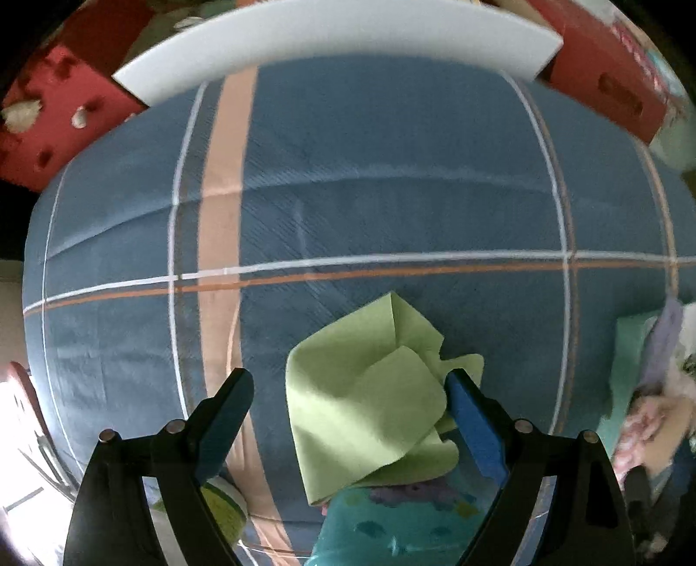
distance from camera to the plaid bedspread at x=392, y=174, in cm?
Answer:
12.3 cm
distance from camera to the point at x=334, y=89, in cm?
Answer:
12.5 cm
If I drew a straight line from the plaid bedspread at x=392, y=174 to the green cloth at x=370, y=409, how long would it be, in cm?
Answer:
10.9 cm
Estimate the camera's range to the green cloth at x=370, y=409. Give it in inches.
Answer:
3.8 in
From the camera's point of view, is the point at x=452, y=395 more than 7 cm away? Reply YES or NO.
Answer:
YES
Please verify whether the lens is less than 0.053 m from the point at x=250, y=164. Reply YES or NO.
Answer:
NO
